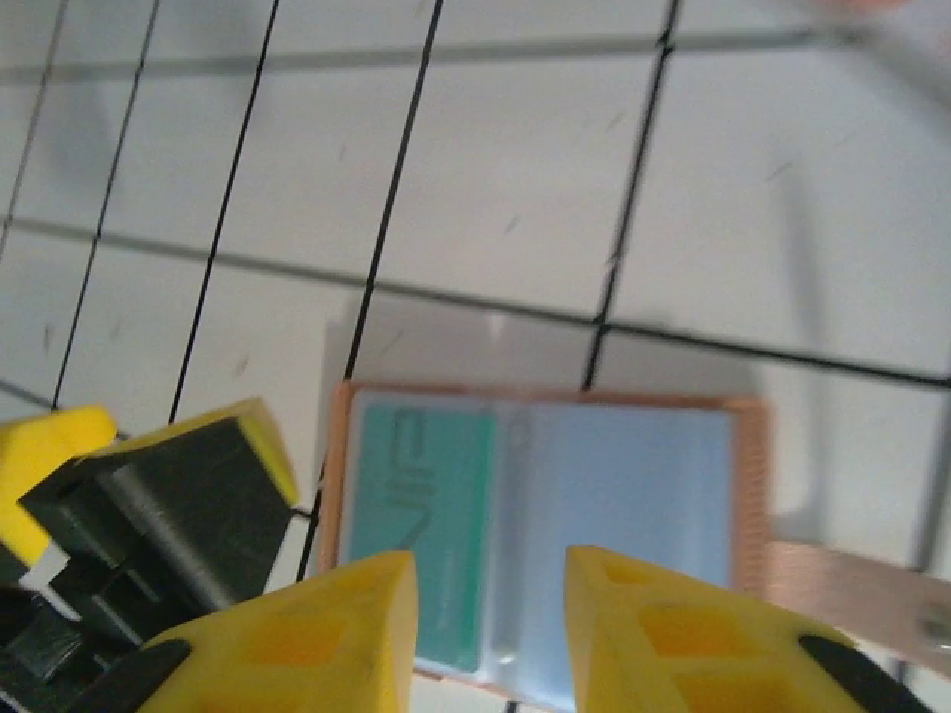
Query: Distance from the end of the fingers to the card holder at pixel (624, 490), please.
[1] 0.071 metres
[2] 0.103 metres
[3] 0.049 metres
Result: 2
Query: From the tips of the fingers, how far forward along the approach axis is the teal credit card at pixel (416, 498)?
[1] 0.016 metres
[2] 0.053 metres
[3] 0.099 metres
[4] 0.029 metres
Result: 3
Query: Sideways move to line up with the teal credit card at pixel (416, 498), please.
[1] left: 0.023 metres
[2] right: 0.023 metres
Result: 1
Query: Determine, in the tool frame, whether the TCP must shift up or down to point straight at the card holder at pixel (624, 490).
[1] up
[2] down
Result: 2
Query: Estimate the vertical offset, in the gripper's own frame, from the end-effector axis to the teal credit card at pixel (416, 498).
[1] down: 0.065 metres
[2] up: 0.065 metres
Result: 1
